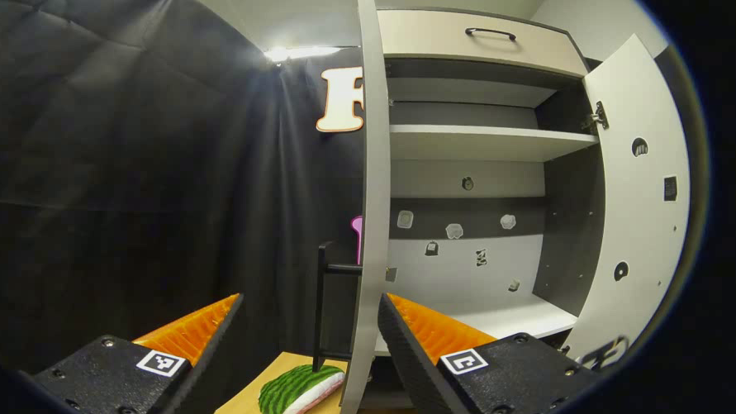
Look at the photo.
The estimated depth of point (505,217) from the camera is 0.587m.
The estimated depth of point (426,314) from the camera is 0.125m.
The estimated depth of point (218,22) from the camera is 0.571m.
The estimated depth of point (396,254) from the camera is 0.621m.
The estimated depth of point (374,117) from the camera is 0.171m.
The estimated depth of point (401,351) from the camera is 0.105m.
